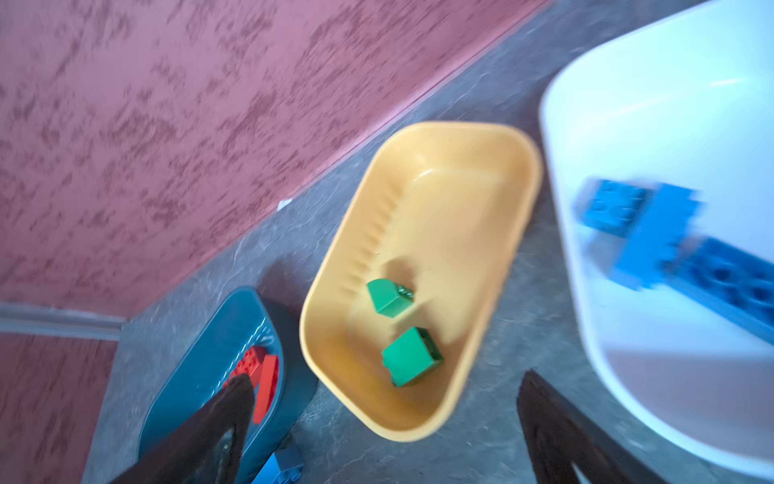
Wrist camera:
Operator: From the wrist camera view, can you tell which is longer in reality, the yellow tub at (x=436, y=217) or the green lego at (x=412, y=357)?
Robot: The yellow tub
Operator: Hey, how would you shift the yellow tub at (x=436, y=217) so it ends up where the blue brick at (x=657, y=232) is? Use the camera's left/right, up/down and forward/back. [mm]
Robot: Right: 116 mm, down: 17 mm, back: 126 mm
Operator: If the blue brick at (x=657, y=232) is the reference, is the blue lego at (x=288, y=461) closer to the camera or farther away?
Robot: Farther
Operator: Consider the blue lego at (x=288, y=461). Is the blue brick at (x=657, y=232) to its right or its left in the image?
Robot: Right
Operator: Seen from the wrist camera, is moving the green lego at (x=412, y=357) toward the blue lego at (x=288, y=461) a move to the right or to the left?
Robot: Left
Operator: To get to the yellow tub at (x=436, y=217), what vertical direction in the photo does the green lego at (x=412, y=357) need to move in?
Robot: Up
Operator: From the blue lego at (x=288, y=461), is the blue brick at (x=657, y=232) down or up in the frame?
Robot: Up
